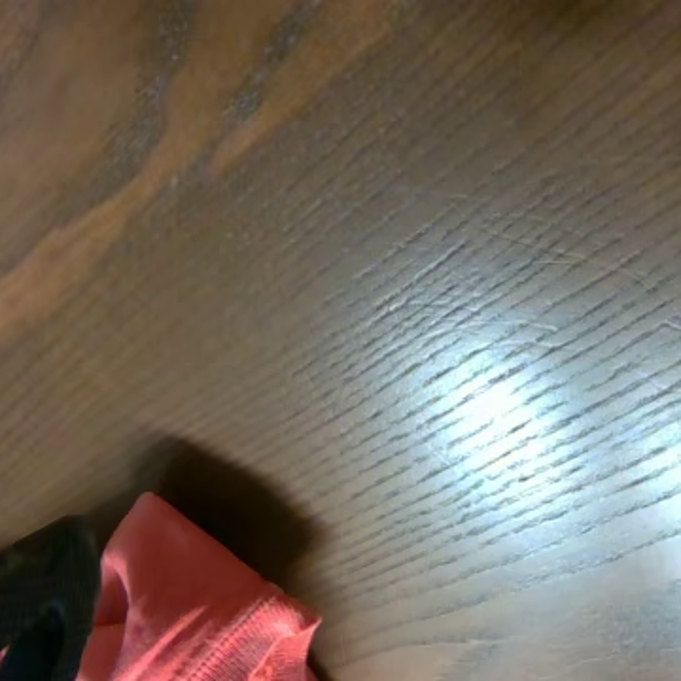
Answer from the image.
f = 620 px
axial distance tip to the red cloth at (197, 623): 6 cm
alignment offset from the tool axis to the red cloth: left by 6 cm, then down by 8 cm
